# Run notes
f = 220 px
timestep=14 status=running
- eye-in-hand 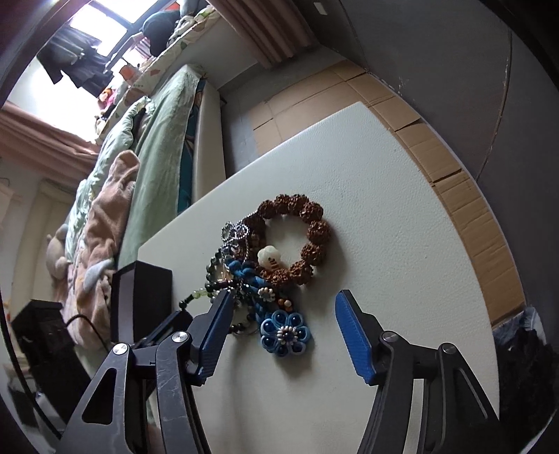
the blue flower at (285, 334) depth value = 15 cm
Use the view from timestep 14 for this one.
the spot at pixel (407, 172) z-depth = 15 cm
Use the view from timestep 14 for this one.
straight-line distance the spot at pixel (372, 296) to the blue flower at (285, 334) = 7 cm
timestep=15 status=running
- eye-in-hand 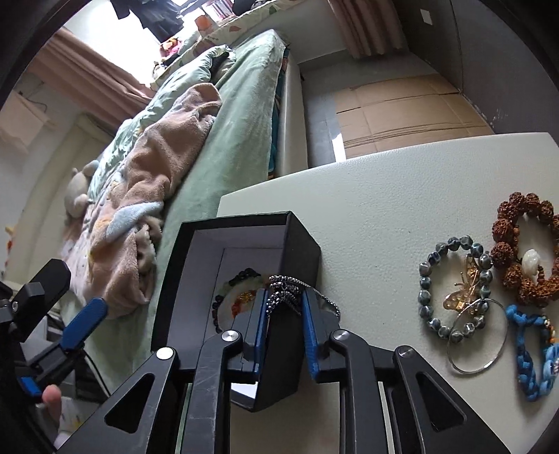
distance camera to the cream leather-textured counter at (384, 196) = 16 cm
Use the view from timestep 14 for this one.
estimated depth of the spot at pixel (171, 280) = 27 cm
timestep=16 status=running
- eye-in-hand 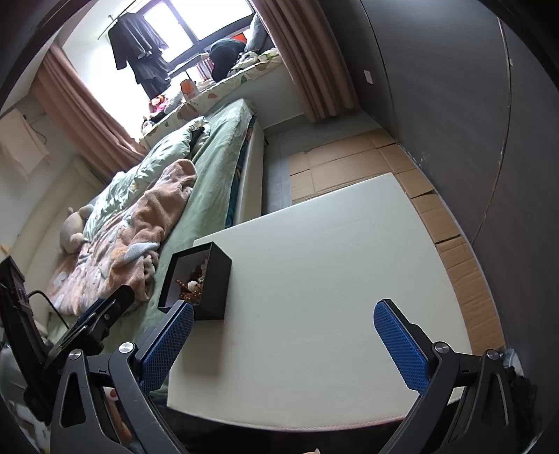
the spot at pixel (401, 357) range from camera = 7 cm
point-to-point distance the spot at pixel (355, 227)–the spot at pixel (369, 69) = 118 cm
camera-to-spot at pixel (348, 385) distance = 19 cm
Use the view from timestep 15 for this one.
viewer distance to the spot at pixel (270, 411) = 13 cm
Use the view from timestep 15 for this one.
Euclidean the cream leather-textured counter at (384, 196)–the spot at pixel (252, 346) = 15 cm
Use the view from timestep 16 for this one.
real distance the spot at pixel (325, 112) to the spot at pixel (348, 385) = 171 cm
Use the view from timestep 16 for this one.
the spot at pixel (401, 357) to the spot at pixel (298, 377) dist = 19 cm
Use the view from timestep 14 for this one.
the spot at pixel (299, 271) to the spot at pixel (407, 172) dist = 12 cm
